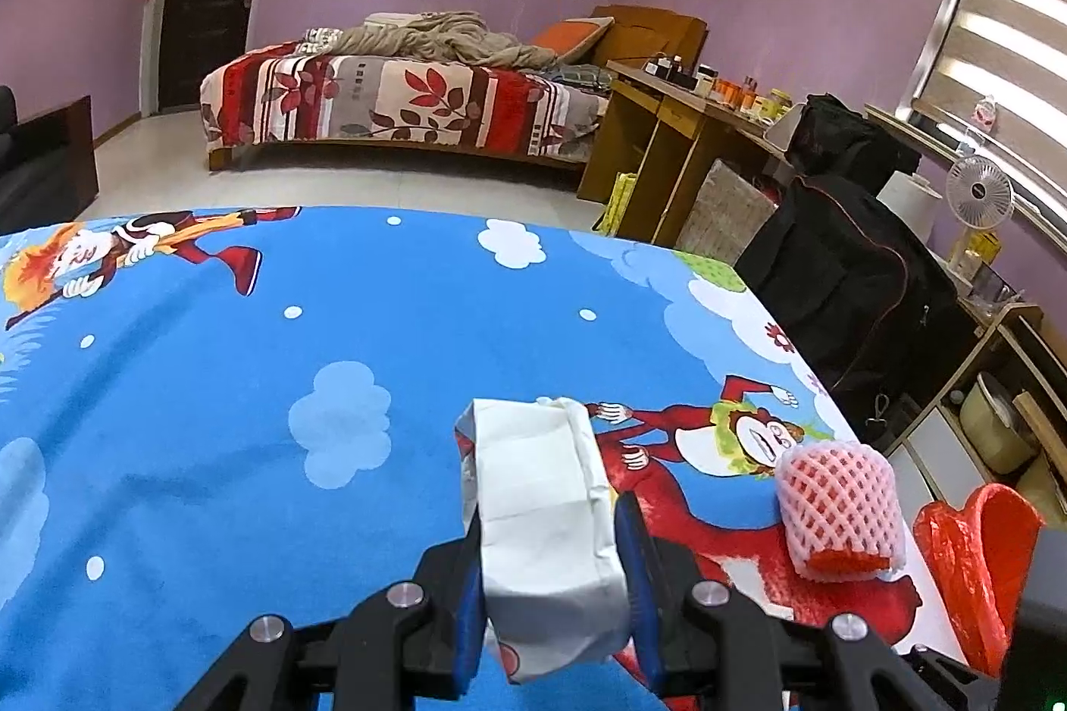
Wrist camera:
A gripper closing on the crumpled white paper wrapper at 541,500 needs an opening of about 1.2 inches.
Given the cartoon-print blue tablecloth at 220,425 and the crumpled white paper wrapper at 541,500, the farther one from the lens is the cartoon-print blue tablecloth.
